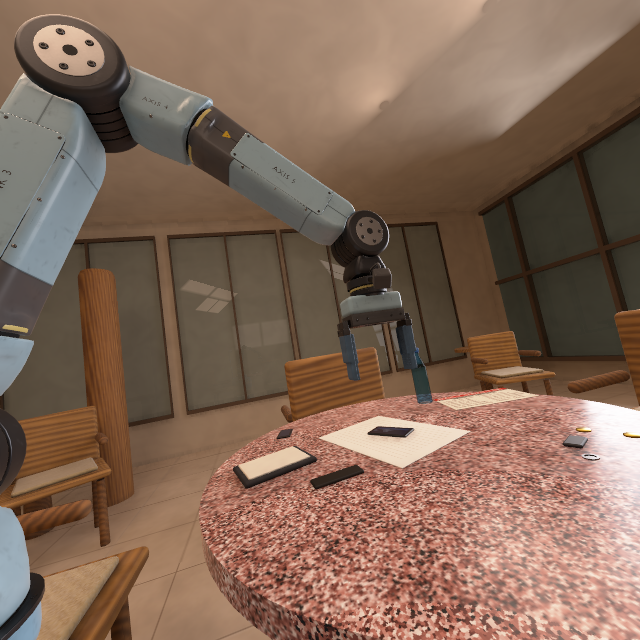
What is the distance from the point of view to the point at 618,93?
292.9 cm

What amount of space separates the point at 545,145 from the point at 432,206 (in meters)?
1.600

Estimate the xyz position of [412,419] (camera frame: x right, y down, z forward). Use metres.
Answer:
(0.349, 0.375, 1.042)

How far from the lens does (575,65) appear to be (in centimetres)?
250.2

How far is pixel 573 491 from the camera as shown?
1.580ft

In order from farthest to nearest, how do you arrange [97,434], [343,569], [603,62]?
1. [603,62]
2. [97,434]
3. [343,569]

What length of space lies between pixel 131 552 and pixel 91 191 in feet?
3.773

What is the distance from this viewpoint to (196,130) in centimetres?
39.2

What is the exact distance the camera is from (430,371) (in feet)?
15.138

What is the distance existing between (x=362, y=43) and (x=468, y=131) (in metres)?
1.761

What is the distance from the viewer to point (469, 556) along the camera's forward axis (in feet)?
1.255

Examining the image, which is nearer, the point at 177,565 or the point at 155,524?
the point at 177,565

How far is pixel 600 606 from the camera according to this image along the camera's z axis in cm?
29.2

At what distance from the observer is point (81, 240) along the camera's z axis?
363.6cm

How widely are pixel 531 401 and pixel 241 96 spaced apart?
2.854 meters

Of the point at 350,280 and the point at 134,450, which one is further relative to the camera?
the point at 134,450

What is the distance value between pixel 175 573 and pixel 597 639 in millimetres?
1930

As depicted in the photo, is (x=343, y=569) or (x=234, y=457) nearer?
(x=343, y=569)

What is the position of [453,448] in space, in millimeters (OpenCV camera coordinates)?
(354, 341, 733)

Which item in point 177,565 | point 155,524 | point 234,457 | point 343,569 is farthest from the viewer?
point 155,524

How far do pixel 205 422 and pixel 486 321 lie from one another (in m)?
4.940

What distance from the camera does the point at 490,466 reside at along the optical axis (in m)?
0.611

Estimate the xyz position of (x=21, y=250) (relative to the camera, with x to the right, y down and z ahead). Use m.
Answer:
(-0.329, -0.077, 0.305)
